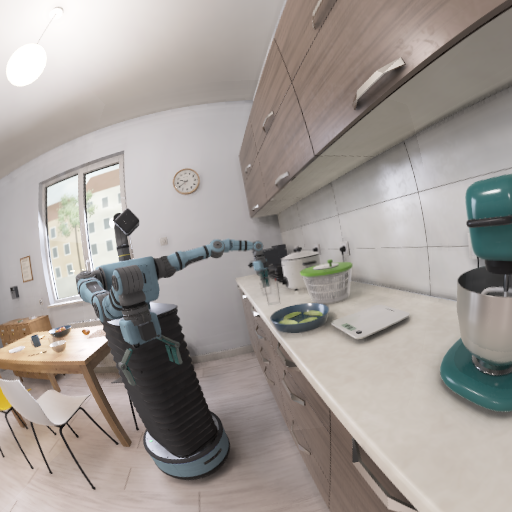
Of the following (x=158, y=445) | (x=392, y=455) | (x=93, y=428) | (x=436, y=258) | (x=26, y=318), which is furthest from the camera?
(x=26, y=318)

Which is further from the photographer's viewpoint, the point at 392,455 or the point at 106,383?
the point at 106,383

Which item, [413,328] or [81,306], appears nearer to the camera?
[413,328]

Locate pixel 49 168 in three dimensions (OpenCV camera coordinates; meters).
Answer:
(-2.802, -1.187, 1.944)

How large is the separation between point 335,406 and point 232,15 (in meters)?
2.348

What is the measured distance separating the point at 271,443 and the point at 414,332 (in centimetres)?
116.2

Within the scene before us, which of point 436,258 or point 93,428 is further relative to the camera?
point 93,428

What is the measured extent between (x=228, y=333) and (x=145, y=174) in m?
2.048

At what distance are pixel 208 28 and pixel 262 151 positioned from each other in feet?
4.222

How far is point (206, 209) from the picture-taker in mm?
2355

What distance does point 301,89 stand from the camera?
723 mm

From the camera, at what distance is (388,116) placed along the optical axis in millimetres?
479

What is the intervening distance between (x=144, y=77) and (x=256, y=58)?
3.763 ft

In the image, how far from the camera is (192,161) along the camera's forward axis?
231.4 centimetres

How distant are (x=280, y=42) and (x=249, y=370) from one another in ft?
8.373

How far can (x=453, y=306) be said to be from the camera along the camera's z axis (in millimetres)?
523

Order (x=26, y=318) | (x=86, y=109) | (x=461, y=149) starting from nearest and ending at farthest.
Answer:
(x=461, y=149)
(x=86, y=109)
(x=26, y=318)

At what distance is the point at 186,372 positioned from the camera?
894mm

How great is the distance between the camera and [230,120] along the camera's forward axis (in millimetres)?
2378

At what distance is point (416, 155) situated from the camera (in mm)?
613

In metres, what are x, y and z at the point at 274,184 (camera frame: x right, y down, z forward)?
(0.117, -0.453, 1.366)

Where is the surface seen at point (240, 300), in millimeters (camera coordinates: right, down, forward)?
(-171, 491, 2435)

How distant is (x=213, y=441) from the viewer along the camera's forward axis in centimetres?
88.9
